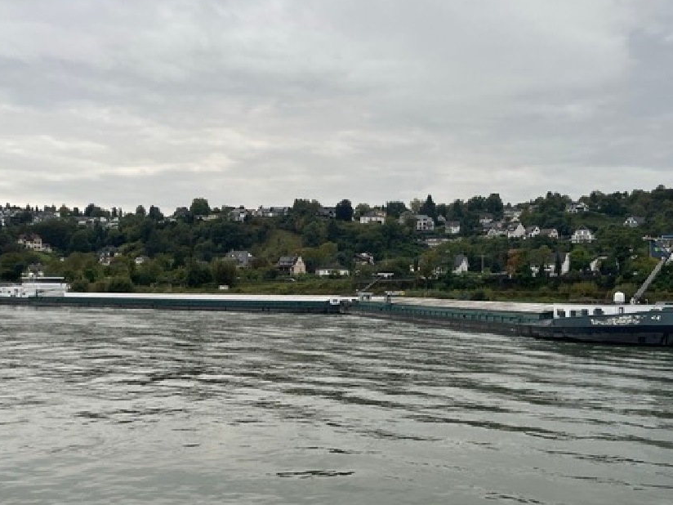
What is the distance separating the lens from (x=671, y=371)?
113 feet

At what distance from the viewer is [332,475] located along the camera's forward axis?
55.1 ft

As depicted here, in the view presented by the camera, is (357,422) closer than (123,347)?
Yes

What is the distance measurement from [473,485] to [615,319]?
3673cm

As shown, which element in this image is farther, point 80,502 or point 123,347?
point 123,347

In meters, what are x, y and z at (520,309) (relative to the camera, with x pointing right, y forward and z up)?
(18.46, 71.41, -5.73)

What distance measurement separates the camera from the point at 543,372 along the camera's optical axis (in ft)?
114

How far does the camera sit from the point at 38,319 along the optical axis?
3161 inches

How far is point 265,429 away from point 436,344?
30.7 metres

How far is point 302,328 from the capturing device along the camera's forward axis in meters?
68.0

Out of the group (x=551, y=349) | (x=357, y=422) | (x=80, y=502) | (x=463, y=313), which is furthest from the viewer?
(x=463, y=313)

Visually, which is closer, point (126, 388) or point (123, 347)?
point (126, 388)

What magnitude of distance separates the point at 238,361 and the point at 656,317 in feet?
89.9

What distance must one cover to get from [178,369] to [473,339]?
26.5 metres

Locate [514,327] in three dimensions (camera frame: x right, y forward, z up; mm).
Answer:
(14551, 58097, -6122)

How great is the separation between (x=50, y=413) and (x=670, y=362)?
101ft

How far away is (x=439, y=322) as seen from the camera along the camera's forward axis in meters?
72.6

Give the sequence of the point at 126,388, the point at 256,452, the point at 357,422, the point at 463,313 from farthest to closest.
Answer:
the point at 463,313 → the point at 126,388 → the point at 357,422 → the point at 256,452

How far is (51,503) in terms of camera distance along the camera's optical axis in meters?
15.0

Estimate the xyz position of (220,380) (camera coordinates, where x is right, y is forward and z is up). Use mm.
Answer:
(-5110, 32530, -5707)

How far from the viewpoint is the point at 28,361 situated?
39.5m

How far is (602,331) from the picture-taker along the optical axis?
4942cm

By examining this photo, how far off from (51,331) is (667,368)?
48.5 m
